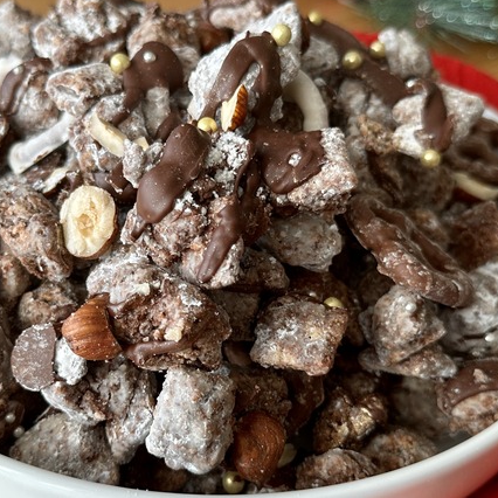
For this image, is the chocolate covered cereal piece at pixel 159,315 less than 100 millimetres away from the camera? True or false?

False

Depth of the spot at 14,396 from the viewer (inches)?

It's 10 inches away.

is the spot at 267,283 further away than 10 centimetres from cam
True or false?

True

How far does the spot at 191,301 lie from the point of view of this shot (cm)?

The spot at 191,301 sits about 24 centimetres away.

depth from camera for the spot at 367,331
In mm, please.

It's 267 millimetres away.

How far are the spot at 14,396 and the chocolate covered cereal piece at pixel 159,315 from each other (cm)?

Around 4 centimetres.

